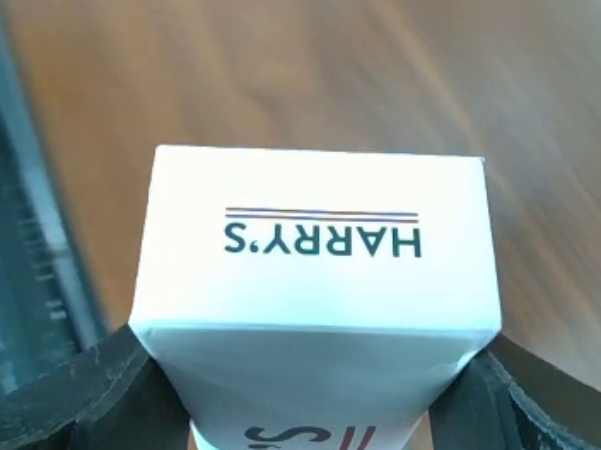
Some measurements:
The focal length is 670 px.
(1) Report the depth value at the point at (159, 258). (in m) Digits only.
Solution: 0.103
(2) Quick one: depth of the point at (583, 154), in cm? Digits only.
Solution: 24.3
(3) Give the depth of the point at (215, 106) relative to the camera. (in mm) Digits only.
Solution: 347
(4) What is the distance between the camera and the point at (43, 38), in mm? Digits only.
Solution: 432
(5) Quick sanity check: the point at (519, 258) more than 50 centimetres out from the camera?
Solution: no
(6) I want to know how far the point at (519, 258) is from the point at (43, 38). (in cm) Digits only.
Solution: 33.2
